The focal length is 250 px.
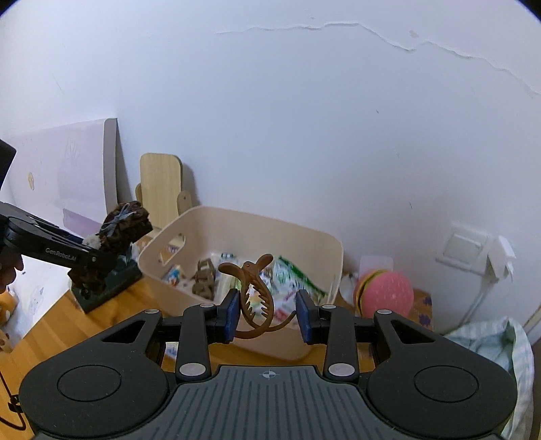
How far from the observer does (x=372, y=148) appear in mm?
364

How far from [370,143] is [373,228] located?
15.3cm

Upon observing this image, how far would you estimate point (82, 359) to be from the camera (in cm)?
4.8

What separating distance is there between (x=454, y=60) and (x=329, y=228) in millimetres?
381

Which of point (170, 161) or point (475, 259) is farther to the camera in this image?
point (170, 161)

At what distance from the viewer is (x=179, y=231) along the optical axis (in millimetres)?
445

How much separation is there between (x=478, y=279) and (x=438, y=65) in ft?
1.26

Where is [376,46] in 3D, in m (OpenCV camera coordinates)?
(0.154, -0.286, 0.281)

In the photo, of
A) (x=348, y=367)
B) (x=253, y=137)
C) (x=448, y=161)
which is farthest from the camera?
(x=253, y=137)

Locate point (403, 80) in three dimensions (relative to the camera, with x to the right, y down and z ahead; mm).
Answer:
(194, -232, 290)

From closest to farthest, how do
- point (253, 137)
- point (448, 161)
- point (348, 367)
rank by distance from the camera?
point (348, 367) → point (448, 161) → point (253, 137)

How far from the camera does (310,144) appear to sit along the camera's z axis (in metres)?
0.41

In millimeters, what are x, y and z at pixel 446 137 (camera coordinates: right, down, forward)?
(264, -148, 299)

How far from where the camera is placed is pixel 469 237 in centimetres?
34.4

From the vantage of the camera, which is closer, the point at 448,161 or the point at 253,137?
the point at 448,161

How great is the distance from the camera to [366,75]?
312mm

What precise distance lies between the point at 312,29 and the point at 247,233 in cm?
38.8

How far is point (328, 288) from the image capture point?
0.41m

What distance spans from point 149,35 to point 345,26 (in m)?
0.46

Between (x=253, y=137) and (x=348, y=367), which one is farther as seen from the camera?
(x=253, y=137)

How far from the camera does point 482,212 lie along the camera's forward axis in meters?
0.32

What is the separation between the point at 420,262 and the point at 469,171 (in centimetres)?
19.3

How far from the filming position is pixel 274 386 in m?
0.05
